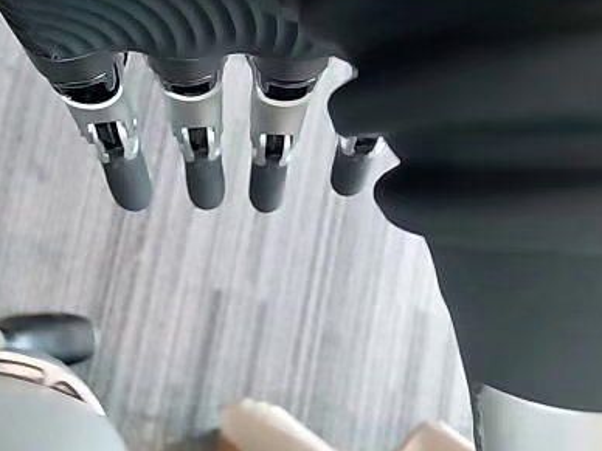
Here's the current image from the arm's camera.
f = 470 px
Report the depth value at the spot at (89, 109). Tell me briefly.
I'd say 0.130 m.
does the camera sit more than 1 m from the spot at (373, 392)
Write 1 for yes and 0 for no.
0
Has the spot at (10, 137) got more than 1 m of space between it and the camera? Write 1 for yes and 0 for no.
0
